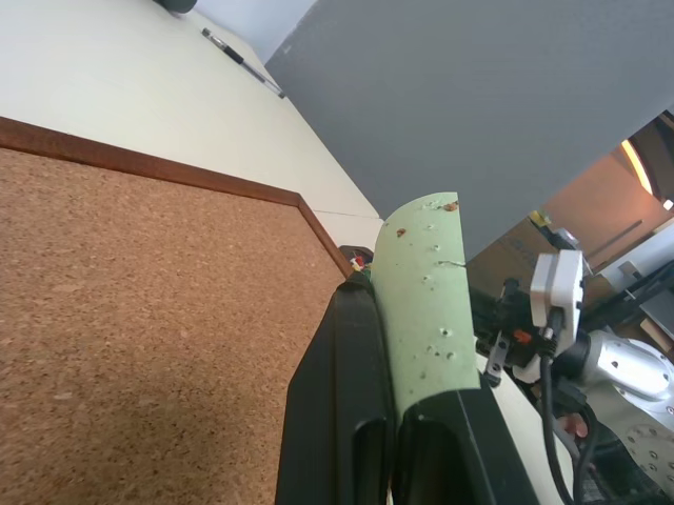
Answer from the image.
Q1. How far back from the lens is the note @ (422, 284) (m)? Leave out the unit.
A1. 0.075

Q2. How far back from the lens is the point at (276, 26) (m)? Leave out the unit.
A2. 0.733

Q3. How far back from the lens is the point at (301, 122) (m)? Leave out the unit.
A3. 0.635

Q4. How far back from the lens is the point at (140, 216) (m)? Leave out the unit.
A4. 0.202

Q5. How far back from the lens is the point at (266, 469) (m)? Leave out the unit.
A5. 0.158

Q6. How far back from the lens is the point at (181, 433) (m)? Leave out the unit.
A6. 0.142

